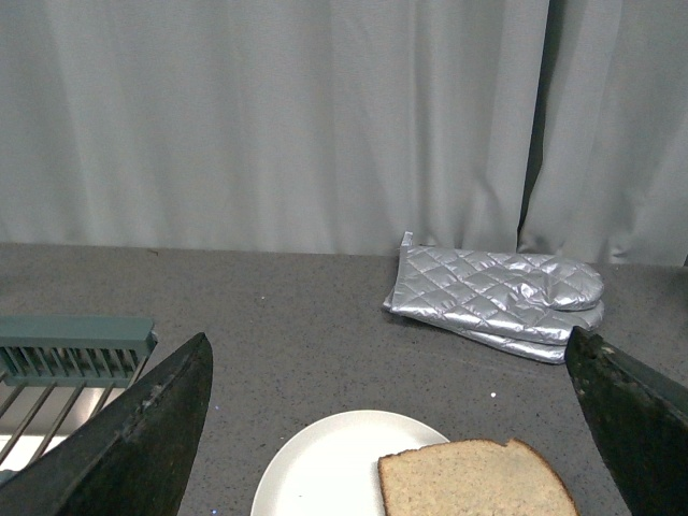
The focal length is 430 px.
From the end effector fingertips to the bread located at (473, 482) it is 0.283 meters.
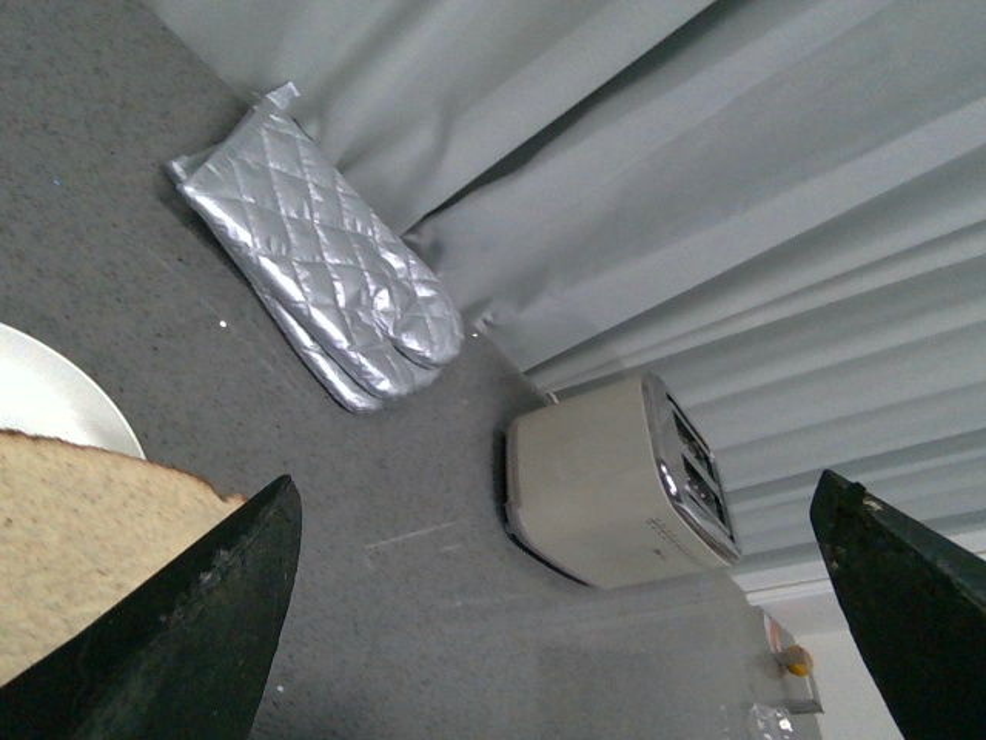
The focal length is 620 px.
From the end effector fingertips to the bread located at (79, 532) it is 0.250 meters.
